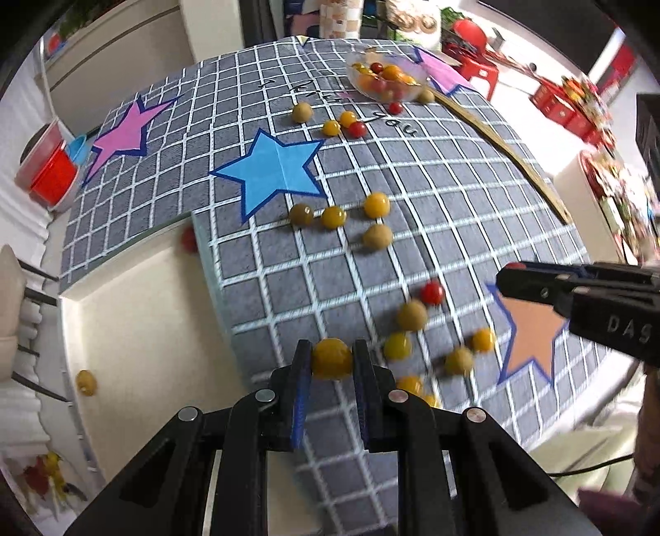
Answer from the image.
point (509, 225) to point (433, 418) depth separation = 184 millimeters
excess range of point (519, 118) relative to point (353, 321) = 1005 millimeters
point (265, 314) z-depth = 207 millimeters
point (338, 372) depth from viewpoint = 115 millimeters
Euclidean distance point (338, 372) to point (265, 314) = 110 millimeters
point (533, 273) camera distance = 108 millimeters
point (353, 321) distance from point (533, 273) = 143 millimeters
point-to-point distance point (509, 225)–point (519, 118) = 1909 millimeters
